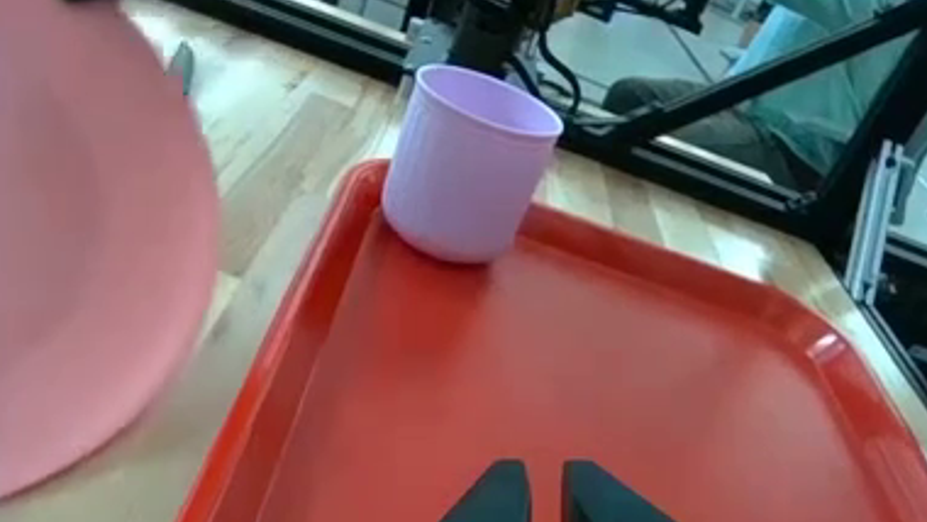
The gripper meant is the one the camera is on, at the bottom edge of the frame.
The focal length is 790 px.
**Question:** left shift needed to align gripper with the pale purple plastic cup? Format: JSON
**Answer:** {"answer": true}

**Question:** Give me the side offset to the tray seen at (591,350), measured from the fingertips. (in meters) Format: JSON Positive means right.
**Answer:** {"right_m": 0.052}

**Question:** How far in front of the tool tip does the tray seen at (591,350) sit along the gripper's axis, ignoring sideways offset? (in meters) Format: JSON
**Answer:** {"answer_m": 0.330}

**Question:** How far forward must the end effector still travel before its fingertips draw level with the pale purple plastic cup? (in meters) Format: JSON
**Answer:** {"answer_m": 0.329}

